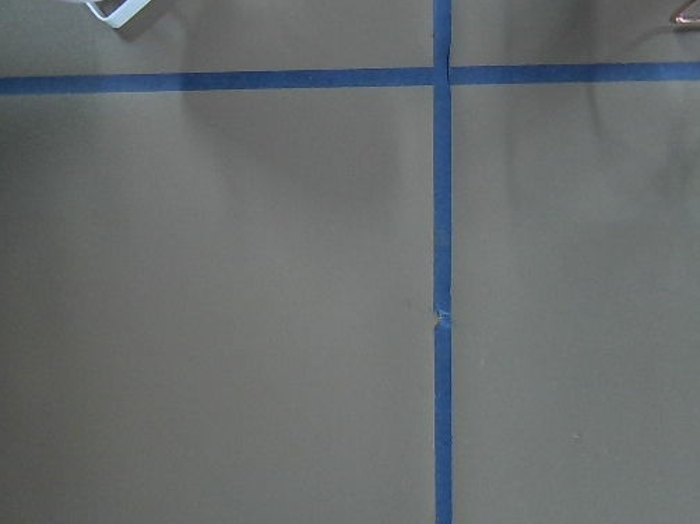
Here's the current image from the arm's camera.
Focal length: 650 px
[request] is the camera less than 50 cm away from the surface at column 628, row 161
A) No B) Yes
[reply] B
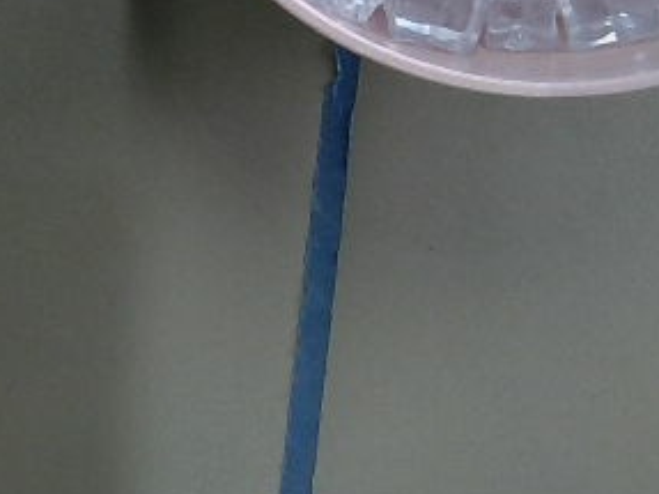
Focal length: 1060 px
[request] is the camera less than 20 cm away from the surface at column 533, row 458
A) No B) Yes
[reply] A
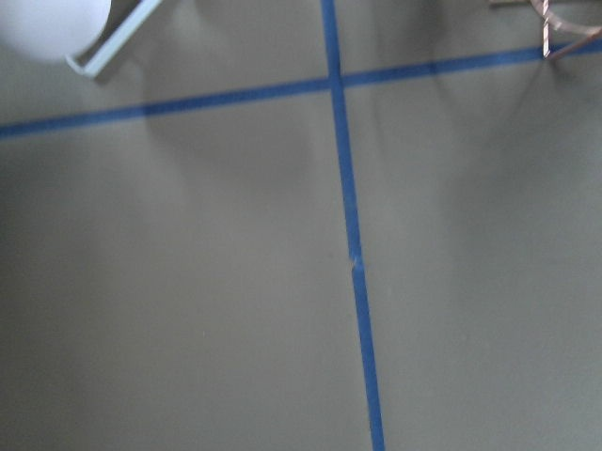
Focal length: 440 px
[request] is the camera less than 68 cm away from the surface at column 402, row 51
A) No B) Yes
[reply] B
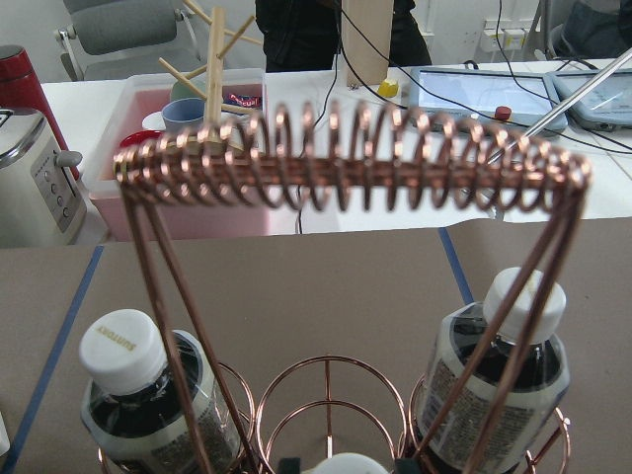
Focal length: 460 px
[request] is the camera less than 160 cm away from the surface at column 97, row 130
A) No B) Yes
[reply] B
